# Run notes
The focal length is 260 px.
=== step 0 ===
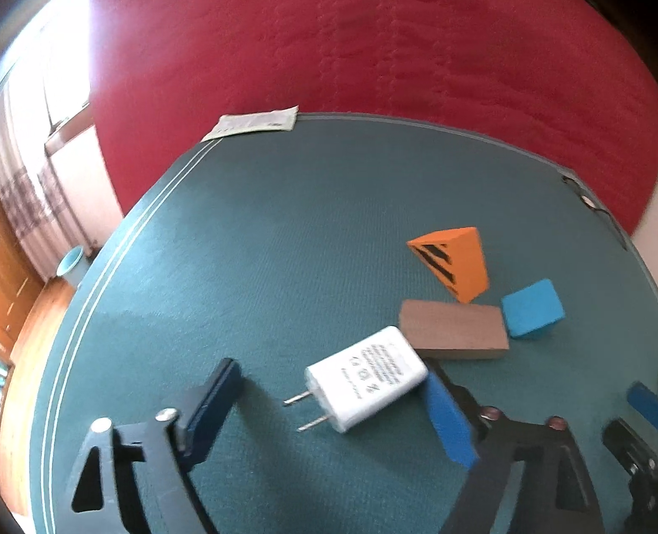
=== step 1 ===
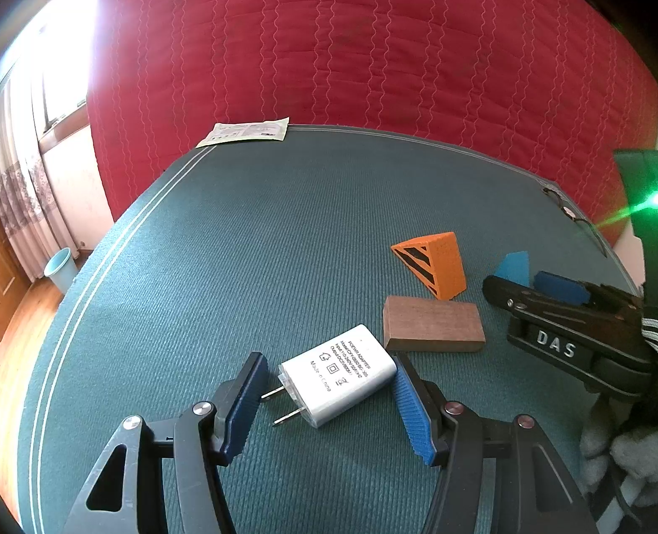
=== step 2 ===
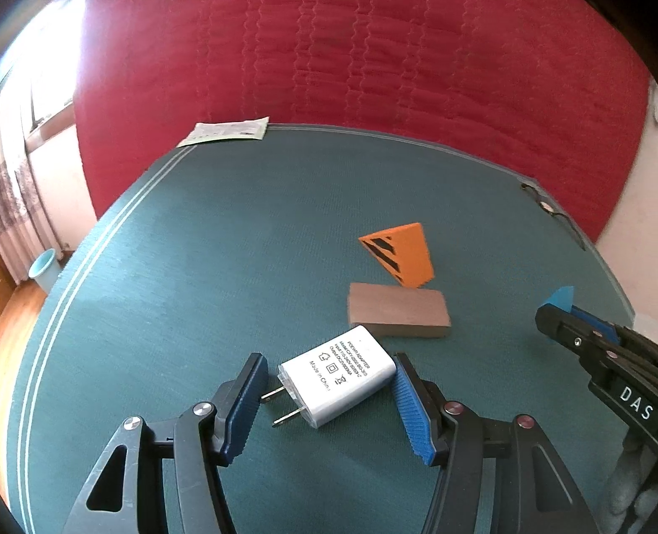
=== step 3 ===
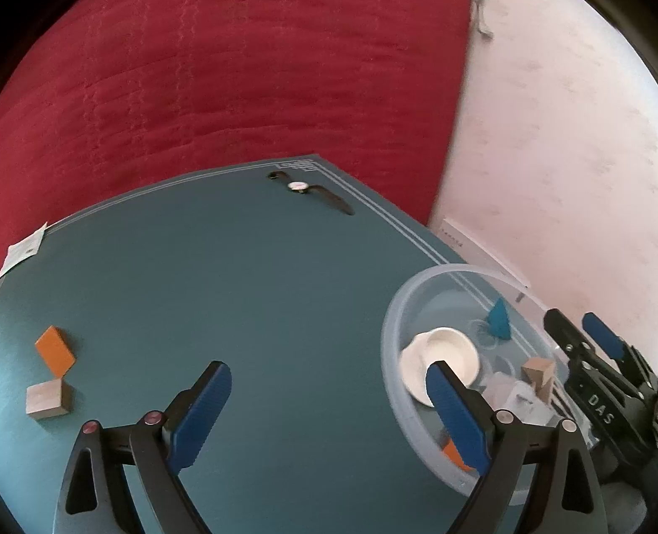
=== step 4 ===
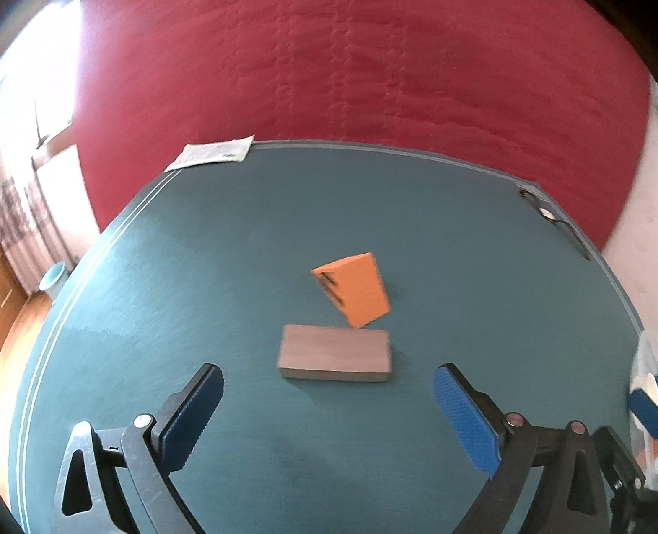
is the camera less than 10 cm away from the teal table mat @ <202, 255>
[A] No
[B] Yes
[A] No
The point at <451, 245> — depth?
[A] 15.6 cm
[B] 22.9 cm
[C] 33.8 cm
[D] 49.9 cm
[B] 22.9 cm
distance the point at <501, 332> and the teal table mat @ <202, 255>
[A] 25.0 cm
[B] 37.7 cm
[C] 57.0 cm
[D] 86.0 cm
[A] 25.0 cm
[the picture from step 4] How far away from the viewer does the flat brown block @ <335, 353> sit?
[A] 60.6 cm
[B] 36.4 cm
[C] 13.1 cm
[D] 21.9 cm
[C] 13.1 cm
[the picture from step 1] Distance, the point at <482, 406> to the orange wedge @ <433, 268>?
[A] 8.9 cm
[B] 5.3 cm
[A] 8.9 cm
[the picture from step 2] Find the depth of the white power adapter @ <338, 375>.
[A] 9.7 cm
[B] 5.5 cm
[A] 9.7 cm
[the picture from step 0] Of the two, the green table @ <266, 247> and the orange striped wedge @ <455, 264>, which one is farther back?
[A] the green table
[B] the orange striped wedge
[A] the green table
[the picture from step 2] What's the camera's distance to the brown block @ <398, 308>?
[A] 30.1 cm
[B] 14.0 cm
[B] 14.0 cm
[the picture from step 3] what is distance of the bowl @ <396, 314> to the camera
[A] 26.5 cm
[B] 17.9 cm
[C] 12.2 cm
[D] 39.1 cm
[B] 17.9 cm
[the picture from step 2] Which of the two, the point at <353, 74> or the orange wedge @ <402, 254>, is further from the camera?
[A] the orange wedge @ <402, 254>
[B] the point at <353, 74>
[B] the point at <353, 74>
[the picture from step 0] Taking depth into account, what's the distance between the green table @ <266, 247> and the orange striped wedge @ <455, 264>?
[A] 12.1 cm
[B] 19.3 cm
[A] 12.1 cm
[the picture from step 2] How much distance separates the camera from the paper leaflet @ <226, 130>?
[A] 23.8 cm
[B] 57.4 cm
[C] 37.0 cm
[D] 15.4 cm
[C] 37.0 cm
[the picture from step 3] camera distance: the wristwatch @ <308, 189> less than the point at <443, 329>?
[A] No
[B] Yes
[A] No
